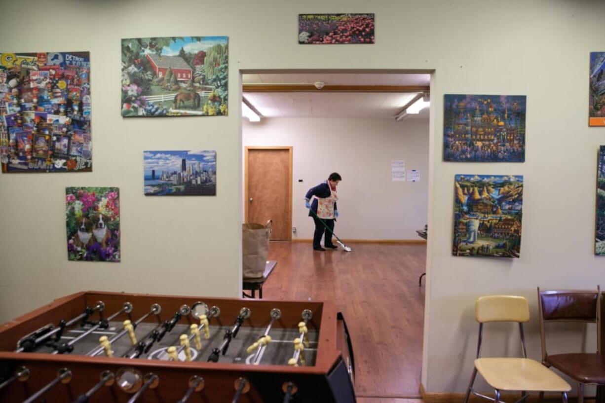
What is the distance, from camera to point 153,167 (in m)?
2.20

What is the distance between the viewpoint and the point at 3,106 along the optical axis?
2.22 meters

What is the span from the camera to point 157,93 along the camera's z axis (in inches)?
85.4

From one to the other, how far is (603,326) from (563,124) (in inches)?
52.4

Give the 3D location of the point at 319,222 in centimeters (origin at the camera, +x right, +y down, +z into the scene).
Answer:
(34, 43, 677)

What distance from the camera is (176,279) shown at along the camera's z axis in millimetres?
2234

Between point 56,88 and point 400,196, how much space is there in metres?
6.35

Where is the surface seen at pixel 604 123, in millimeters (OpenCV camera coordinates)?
(1921, -499, 2113)

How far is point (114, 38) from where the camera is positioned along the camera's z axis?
2176 mm

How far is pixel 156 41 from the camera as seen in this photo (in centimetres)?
216

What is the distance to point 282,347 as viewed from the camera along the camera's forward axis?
4.24ft

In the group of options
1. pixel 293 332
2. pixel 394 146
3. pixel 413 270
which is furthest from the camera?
pixel 394 146

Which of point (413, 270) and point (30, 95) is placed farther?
point (413, 270)

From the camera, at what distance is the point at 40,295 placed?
2291 millimetres

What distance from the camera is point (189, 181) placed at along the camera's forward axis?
219cm

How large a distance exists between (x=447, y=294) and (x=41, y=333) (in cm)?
216

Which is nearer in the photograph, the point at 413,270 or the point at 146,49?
the point at 146,49

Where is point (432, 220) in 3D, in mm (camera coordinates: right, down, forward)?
(857, 127, 2199)

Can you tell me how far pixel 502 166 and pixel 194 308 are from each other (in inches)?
79.1

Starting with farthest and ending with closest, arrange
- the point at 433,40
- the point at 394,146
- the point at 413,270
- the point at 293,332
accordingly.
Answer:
the point at 394,146 > the point at 413,270 > the point at 433,40 > the point at 293,332

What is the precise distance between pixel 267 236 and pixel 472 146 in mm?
1620

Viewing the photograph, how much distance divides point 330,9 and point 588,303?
96.8 inches

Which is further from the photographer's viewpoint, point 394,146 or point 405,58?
point 394,146
